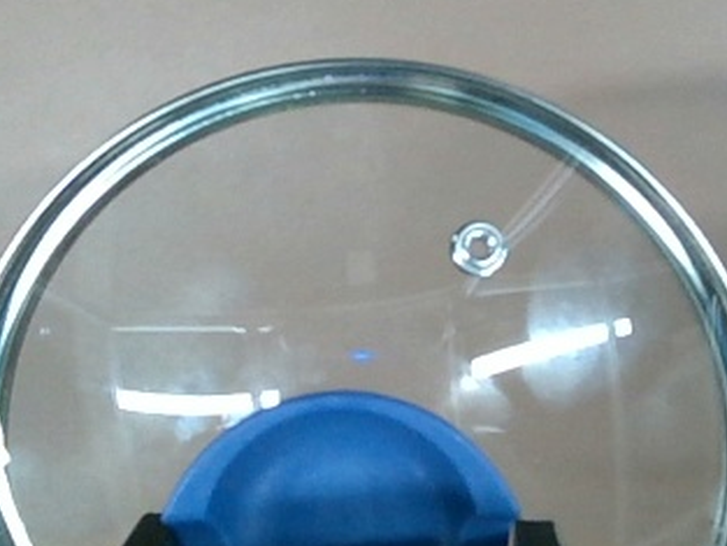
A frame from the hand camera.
> What is the range offset of the spot at pixel (307,124) behind the spot at pixel (68,182)?
16.4cm
> Let me know how far beyond the spot at pixel (277,514) the spot at pixel (702,249) sits along the viewing direction.
4.1cm
> For this image, determine the depth of the spot at pixel (605,108).
40.4cm
> distance camera the spot at pixel (609,226)
41.3cm
> What's the 3D distance the spot at pixel (277,514) to the spot at pixel (68,182)?
8.5cm
